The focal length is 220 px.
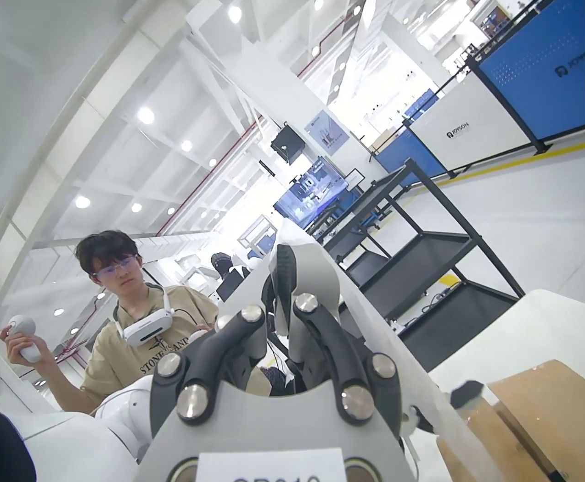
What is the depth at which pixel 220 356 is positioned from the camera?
6.9cm

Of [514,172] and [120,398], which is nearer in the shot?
[120,398]

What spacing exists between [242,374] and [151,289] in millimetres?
857

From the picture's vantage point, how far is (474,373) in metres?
0.557

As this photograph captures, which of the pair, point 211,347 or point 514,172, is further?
point 514,172

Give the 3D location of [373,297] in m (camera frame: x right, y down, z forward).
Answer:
(0.352, 0.261, 0.971)

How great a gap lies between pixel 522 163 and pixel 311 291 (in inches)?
122.63

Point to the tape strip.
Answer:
(367, 311)

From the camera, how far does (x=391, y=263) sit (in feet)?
3.483

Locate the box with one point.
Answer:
[526, 403]

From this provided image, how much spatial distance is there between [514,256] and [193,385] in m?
1.988

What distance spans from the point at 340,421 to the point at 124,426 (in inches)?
18.96

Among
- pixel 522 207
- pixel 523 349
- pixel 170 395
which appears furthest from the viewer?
pixel 522 207

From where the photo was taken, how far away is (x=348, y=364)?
6.7 cm

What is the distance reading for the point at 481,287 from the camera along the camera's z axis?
1005 mm

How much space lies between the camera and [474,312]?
3.086 ft

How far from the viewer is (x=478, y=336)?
0.626 metres

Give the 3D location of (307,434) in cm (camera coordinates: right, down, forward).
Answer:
(0.4, 4.8, 5.2)

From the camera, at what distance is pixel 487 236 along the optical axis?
67.54 inches
